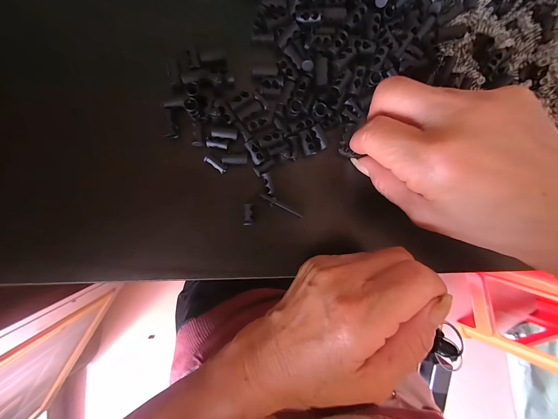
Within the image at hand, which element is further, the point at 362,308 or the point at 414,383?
the point at 414,383

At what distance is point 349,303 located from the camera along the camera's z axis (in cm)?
11.9

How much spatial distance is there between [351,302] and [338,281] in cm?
1.5

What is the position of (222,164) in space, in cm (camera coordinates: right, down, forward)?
(-4.0, -3.2, 17.4)

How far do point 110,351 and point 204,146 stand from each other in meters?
1.238

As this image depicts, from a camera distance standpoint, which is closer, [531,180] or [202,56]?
[531,180]

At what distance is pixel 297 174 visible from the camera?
186 millimetres

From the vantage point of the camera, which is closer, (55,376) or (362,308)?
(362,308)

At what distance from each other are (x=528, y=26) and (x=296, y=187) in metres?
0.225

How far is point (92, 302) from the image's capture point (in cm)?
62.0

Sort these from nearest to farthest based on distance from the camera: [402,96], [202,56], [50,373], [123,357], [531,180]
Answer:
[531,180] < [402,96] < [202,56] < [50,373] < [123,357]

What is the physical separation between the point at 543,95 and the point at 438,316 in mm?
204

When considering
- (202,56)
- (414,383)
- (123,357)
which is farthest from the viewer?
(123,357)

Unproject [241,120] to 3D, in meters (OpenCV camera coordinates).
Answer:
(-0.027, -0.063, 0.173)

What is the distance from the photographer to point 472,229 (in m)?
0.126

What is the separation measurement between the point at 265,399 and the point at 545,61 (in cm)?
32.0

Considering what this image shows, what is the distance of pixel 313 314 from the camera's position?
13.2 cm

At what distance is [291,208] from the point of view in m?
0.182

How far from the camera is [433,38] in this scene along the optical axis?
0.184m

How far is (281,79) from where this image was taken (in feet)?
0.584

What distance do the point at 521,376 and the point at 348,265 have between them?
151.6 cm

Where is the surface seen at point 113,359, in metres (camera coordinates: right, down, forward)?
(-0.695, 0.629, 1.020)

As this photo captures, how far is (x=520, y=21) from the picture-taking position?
197mm
